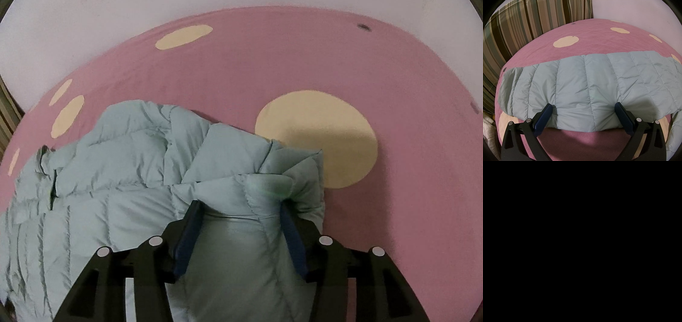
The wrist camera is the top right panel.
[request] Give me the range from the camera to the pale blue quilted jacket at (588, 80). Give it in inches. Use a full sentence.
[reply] The estimated depth of the pale blue quilted jacket at (588, 80) from the camera is 4.9 in.
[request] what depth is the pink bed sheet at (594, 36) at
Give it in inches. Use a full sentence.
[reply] From the lens, the pink bed sheet at (594, 36) is about 9.7 in away.
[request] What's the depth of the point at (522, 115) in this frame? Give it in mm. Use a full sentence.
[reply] The depth of the point at (522, 115) is 97 mm.
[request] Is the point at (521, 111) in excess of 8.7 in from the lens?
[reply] no
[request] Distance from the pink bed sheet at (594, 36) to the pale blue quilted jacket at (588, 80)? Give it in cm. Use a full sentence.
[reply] A string stretched from the pale blue quilted jacket at (588, 80) to the pink bed sheet at (594, 36) would measure 21.1 cm.
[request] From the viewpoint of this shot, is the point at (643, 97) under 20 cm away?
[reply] yes
